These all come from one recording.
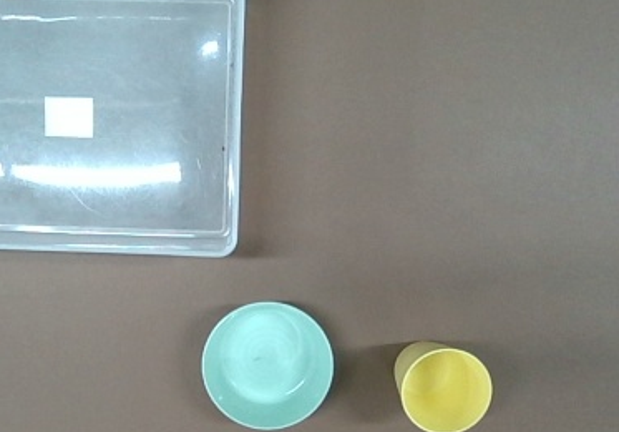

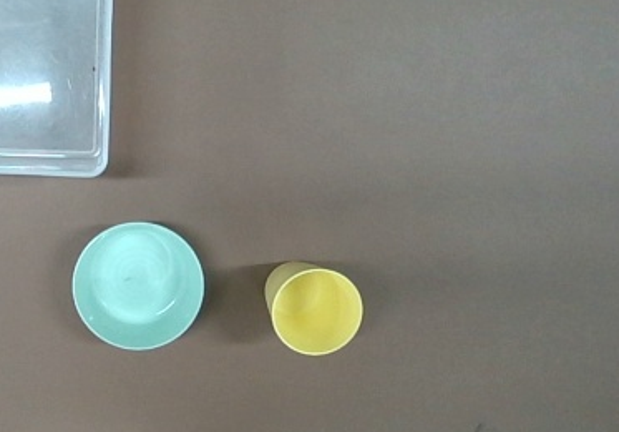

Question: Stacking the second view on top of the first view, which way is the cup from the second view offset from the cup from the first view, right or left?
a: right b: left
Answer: b

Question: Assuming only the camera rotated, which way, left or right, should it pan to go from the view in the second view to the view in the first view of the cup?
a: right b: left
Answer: b

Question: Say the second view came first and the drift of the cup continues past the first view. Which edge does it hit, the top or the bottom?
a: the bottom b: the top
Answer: a

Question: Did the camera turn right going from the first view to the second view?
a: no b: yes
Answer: b

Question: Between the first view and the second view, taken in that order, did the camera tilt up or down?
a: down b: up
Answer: a

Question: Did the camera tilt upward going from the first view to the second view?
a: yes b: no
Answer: b

